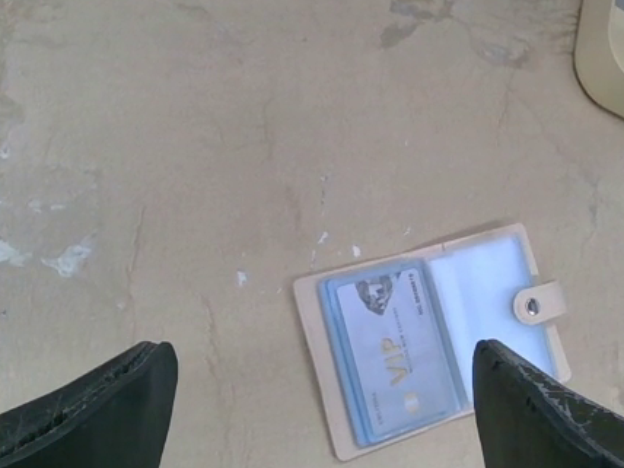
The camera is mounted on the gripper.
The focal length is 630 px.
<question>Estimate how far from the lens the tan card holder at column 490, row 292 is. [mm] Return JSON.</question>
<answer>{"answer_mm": 371}</answer>
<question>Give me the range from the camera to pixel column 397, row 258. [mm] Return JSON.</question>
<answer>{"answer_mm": 380}</answer>
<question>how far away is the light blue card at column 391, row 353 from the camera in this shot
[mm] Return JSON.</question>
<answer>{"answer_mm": 357}</answer>
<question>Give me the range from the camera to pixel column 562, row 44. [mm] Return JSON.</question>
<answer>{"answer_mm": 461}</answer>
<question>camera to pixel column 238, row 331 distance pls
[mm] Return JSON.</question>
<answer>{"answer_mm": 342}</answer>
